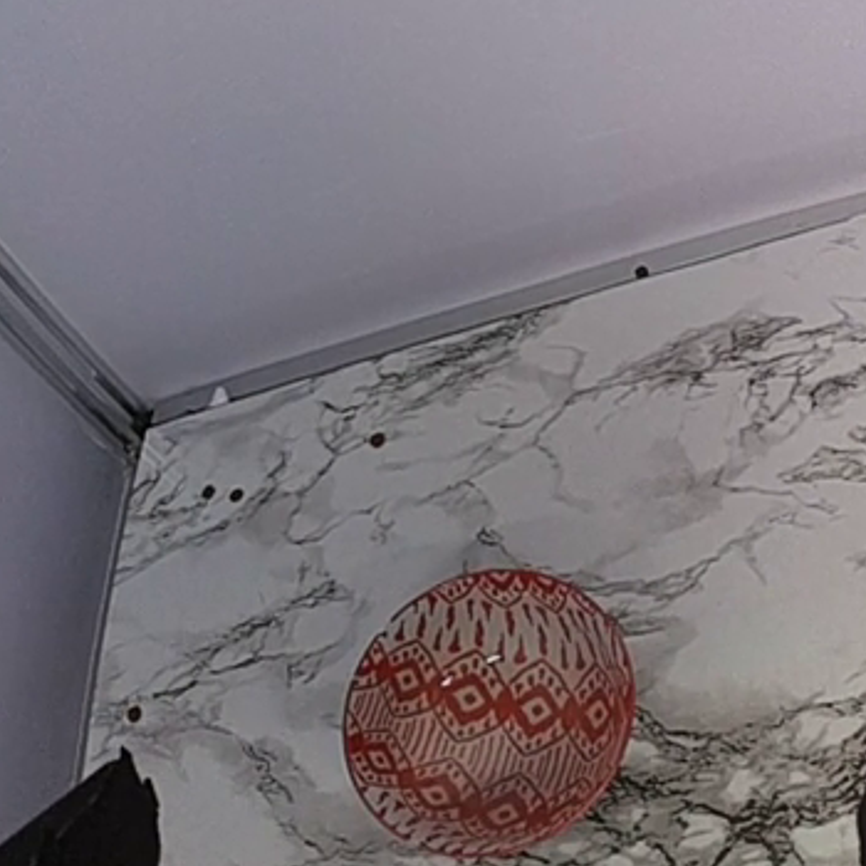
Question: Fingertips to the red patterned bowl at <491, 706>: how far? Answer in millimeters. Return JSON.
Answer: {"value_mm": 269}

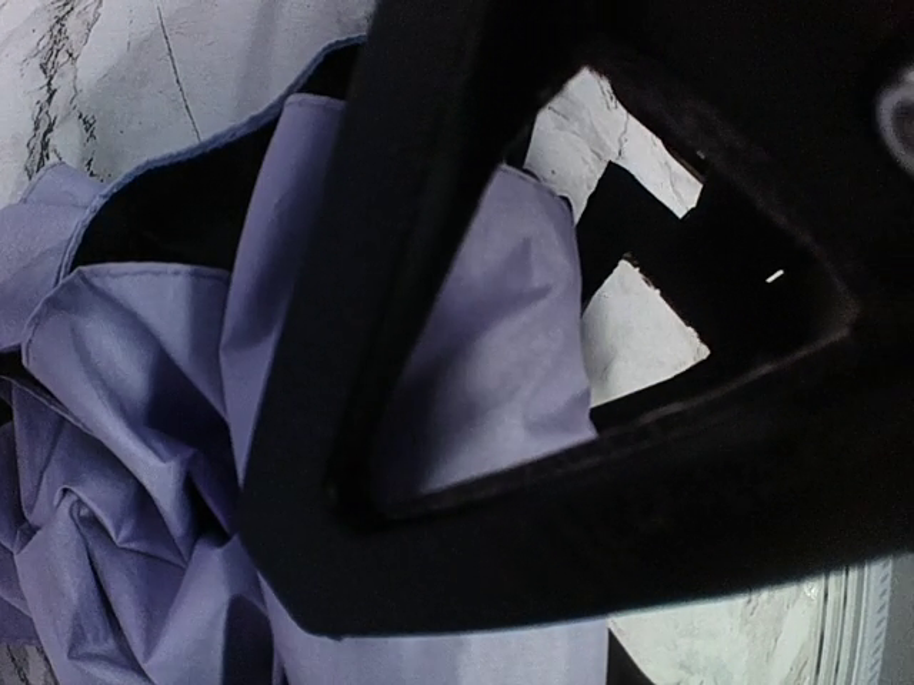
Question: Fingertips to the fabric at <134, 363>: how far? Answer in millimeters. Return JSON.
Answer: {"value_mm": 79}

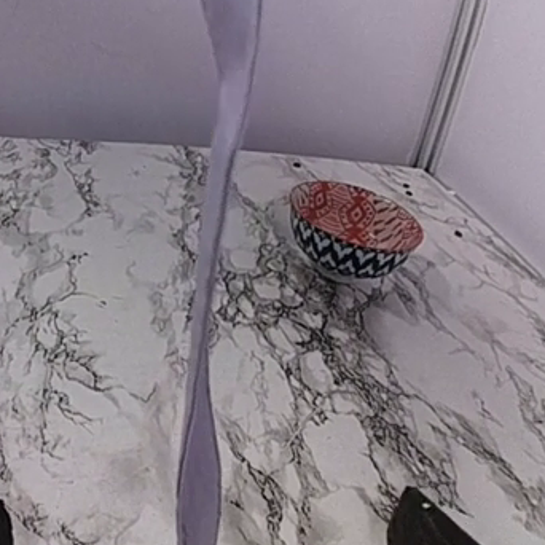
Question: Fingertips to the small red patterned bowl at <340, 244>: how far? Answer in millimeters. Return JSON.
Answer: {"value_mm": 331}

